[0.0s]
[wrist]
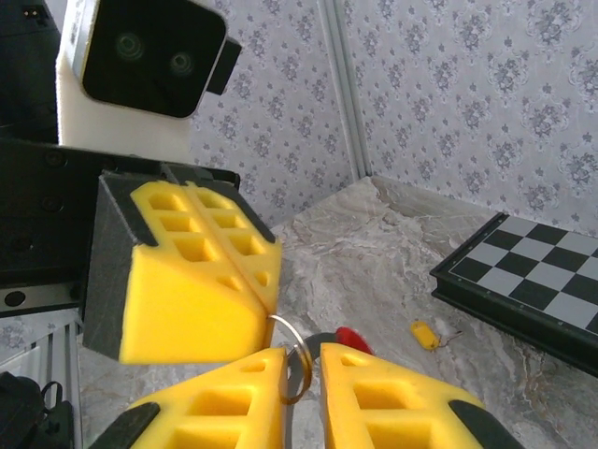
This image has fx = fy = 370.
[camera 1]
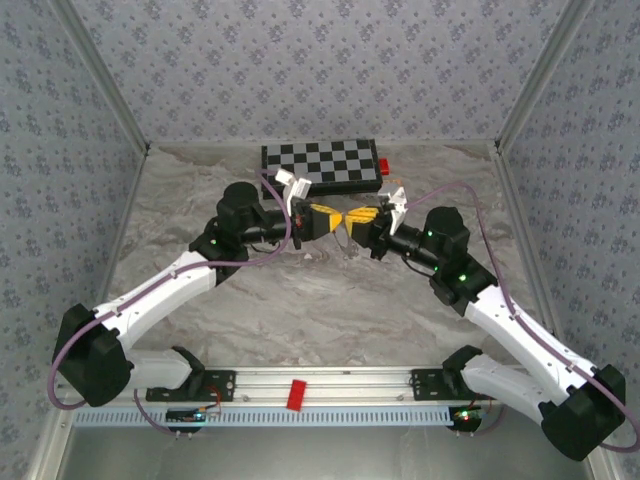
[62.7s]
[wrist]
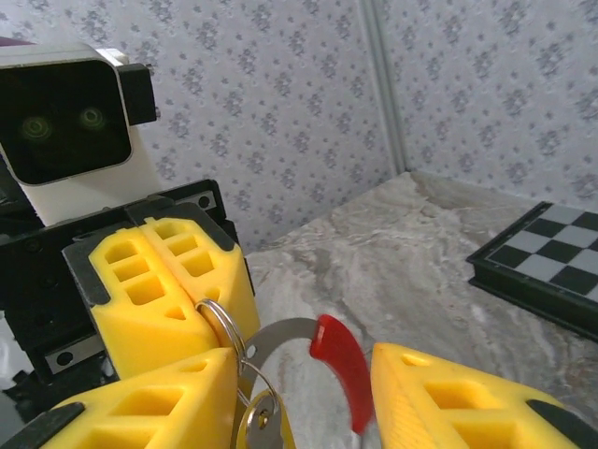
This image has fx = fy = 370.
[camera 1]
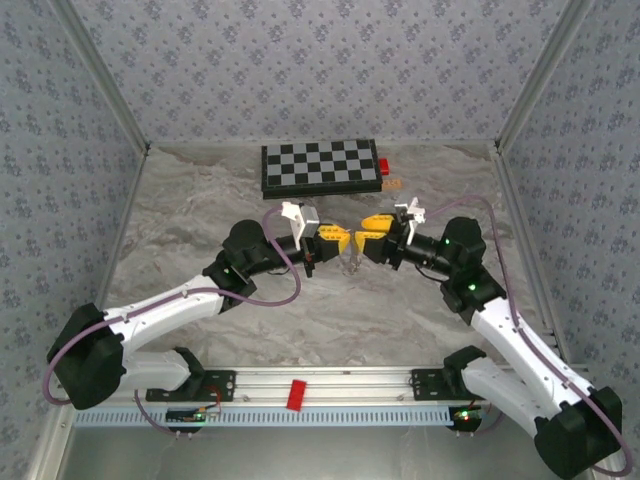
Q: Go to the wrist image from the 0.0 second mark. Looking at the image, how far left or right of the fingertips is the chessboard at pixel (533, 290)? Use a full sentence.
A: The side offset from the fingertips to the chessboard at pixel (533, 290) works out to 279 millimetres right.
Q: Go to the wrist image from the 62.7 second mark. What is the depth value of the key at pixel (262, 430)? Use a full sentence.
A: As far as I can tell, the key at pixel (262, 430) is 104 millimetres from the camera.
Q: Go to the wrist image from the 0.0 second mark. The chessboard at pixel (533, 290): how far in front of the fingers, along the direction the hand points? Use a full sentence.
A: Projected onto the approach axis, the distance from the fingertips to the chessboard at pixel (533, 290) comes to 288 millimetres.
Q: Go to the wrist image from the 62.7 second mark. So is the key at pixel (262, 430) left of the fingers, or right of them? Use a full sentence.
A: To center on the key at pixel (262, 430), the arm must translate left.
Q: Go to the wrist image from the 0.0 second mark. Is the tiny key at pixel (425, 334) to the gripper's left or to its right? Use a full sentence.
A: For alignment with the tiny key at pixel (425, 334), the direction of travel is right.
